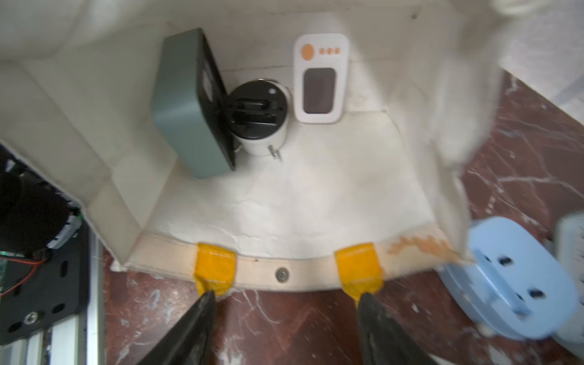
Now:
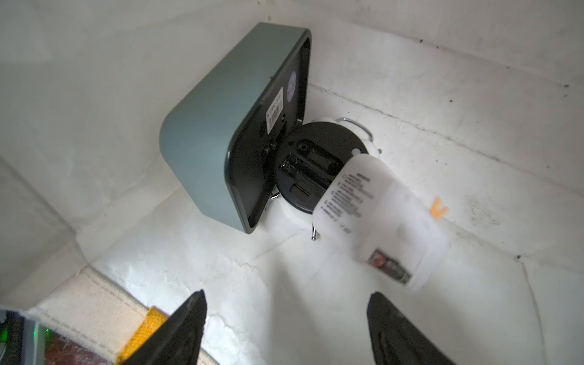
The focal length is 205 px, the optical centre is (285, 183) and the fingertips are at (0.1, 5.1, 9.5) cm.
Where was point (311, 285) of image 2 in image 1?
[288, 190]
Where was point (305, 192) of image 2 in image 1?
[256, 128]
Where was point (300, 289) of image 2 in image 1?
[283, 196]
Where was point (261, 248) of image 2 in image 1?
[245, 188]
